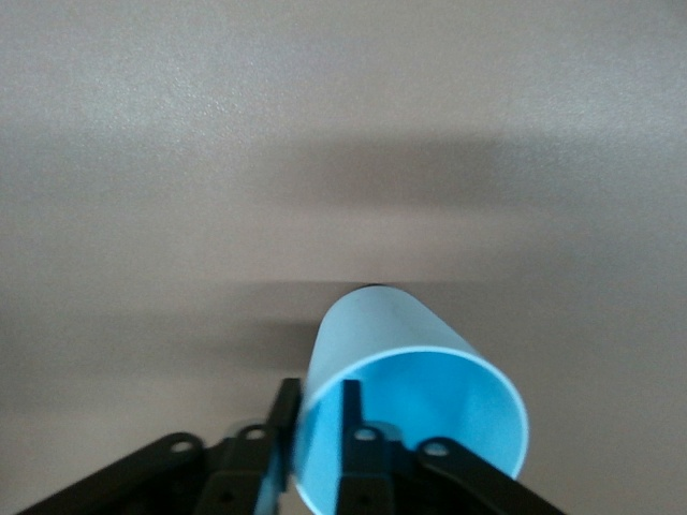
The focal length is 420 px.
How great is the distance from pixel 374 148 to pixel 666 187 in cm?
14.0

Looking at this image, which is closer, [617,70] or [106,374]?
[617,70]

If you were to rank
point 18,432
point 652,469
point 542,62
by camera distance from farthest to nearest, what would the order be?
point 652,469 → point 18,432 → point 542,62

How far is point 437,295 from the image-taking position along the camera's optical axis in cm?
20.7

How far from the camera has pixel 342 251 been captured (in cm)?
19.9

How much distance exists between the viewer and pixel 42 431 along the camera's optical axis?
22.3 cm

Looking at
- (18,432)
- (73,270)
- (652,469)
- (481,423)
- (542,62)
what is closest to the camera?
(481,423)

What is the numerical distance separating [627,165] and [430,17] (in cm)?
11.3

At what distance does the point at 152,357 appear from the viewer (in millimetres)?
213

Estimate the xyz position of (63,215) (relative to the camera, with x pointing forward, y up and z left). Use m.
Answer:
(0.190, 0.022, 0.130)

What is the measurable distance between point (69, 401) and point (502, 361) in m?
0.231

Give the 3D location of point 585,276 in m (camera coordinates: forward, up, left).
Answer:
(0.207, -0.007, -0.120)

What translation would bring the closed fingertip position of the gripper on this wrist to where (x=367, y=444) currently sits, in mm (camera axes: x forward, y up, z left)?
(-50, 12, -16)

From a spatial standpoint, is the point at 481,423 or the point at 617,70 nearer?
the point at 481,423

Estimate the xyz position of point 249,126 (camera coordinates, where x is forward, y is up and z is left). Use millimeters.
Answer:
(181, 60, 43)

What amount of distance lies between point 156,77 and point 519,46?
15.5 cm

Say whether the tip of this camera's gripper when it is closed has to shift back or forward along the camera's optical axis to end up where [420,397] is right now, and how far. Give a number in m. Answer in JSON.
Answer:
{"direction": "forward", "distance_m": 0.033}

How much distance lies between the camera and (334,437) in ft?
0.575

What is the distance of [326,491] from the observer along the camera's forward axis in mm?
149

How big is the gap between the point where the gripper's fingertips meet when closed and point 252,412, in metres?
0.075

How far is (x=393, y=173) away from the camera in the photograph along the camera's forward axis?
7.46 inches

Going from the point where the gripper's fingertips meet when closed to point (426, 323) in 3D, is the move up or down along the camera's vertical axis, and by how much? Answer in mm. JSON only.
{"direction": "up", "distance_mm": 40}

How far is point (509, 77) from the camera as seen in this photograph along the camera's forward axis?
0.179 metres

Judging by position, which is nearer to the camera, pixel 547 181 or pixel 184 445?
pixel 184 445

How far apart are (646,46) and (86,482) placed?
251 mm

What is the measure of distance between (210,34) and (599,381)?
0.843ft

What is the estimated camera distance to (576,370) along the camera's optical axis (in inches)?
8.76
